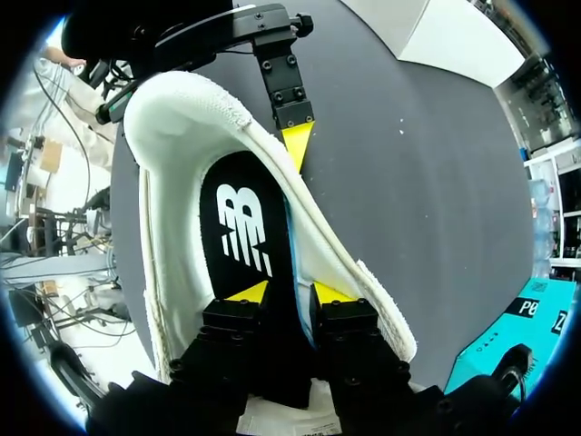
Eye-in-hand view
The depth at the insole located at 241,228 is 12.8 cm.
In camera coordinates, the point at 136,257 has a depth of 15.6 cm.
The camera is separated from the point at 308,173 by 15.4 cm.
